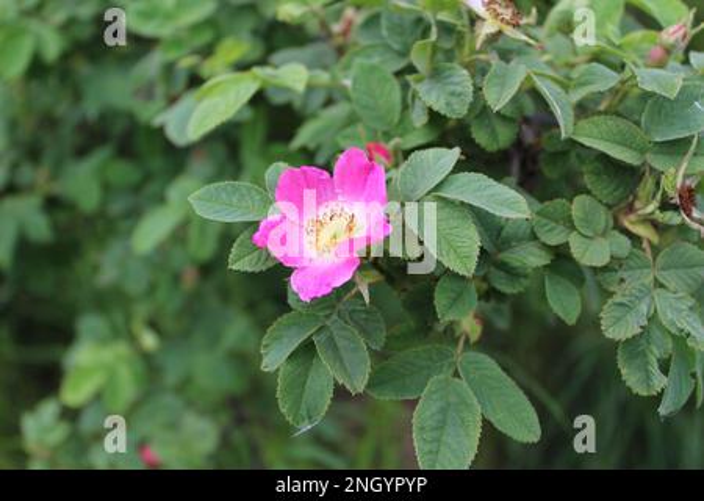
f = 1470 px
The camera sees the green leaflet at pixel <446, 425> at a depth of forty-seven centimetres.
The bigger of the two, the pink rose flower or the pink petal at pixel <323, 277>, is the pink rose flower.
The flower center at pixel <330, 229> sits forty-seven centimetres from the camera.
